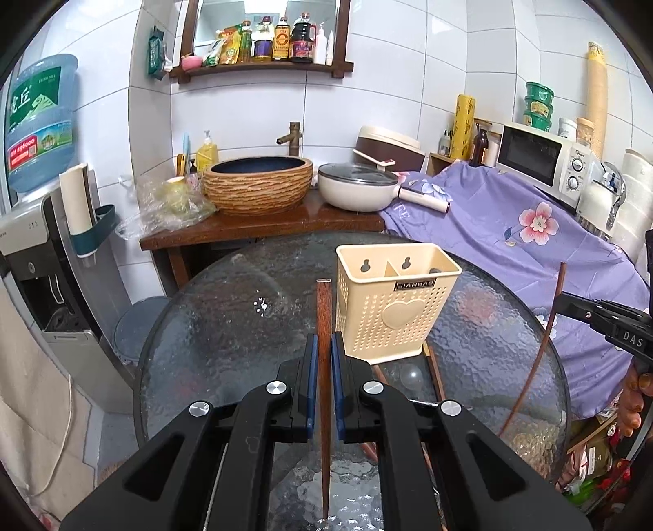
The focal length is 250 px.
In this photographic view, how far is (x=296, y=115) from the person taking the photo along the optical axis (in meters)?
0.925

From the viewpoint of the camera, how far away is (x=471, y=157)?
930 millimetres

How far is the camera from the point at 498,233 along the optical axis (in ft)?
2.401

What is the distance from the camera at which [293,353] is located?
1.152 feet

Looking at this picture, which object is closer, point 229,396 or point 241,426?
point 241,426

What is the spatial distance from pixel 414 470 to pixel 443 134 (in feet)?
4.869

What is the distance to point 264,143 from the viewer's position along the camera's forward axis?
96.4cm

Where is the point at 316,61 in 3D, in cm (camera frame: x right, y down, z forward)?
(-3.8, -85.5, 73.1)

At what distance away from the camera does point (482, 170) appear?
85.6 centimetres

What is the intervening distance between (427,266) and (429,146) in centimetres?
114.3

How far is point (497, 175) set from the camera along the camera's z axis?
2.628 feet

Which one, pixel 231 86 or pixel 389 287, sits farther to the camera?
pixel 231 86

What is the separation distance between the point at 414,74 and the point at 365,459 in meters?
1.434

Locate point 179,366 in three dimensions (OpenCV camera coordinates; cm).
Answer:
(-21.5, 13.5, 30.5)

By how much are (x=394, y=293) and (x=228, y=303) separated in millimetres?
303

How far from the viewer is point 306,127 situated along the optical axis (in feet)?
3.176

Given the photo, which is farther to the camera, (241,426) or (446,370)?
(446,370)
